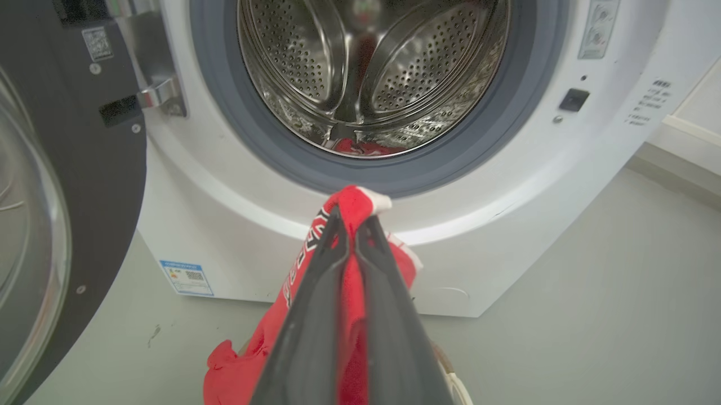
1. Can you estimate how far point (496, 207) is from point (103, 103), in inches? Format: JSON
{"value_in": 16.8}
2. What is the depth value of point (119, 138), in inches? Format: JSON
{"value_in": 9.3}
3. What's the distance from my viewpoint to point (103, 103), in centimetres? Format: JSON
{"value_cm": 21.3}
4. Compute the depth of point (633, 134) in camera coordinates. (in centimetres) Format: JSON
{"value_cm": 28.5}
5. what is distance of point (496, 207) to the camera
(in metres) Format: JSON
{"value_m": 0.372}
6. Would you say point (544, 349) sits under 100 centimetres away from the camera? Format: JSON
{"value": true}
